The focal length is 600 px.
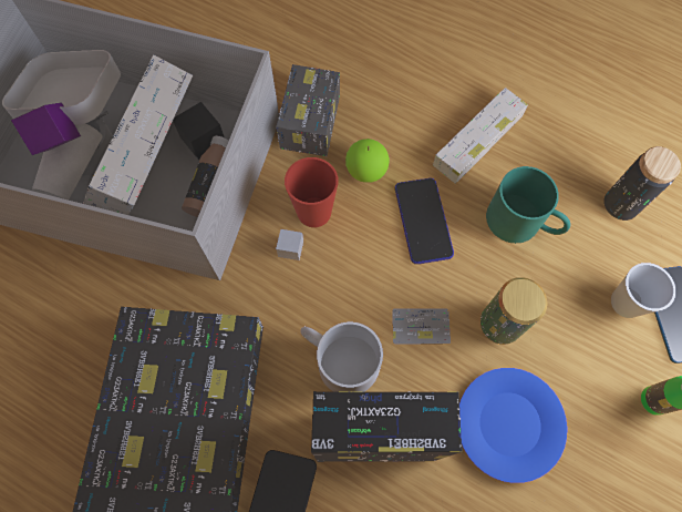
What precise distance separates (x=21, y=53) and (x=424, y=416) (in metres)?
0.831

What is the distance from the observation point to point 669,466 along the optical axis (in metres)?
0.818

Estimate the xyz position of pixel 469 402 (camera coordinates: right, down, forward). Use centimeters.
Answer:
(18.3, 20.8, 84.0)

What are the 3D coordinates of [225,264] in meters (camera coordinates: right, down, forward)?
(-0.175, 0.012, 0.924)

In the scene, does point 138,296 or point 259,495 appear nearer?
point 259,495

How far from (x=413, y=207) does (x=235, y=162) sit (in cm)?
29.1

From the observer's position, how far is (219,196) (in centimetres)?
81.7

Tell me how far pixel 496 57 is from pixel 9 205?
82.6cm

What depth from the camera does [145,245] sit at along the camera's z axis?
2.799ft

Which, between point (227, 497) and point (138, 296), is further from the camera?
point (138, 296)

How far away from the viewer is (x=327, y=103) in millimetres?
960

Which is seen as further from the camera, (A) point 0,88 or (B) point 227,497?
(A) point 0,88

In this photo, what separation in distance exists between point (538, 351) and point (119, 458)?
0.593 m

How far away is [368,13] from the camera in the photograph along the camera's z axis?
111.2 cm

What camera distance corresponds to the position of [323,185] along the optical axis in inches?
36.55

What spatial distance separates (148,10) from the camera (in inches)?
43.68

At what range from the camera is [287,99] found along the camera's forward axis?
96.3 centimetres
